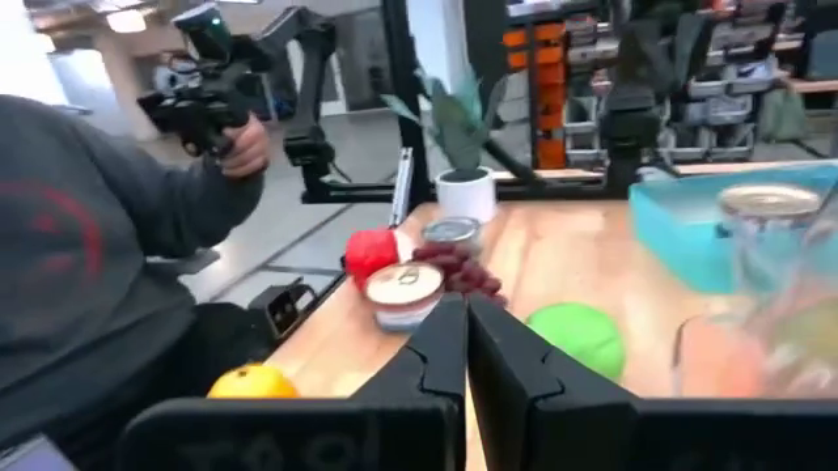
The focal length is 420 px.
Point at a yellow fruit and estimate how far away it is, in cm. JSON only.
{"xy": [254, 381], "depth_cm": 30.4}
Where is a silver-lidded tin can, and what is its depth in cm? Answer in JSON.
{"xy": [452, 229], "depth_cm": 58.7}
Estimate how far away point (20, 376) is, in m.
0.400
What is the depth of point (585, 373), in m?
0.063
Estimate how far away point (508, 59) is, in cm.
272.5
